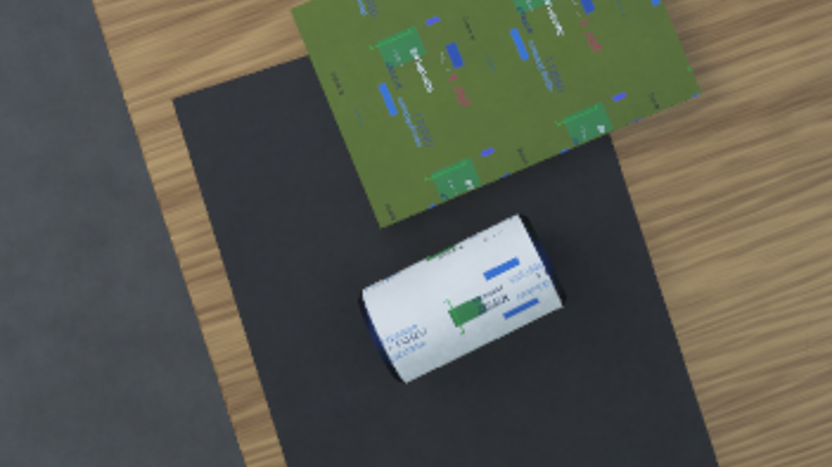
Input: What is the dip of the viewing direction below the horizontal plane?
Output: ~87°
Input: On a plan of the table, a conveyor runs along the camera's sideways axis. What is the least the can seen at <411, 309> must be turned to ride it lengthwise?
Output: ~26°
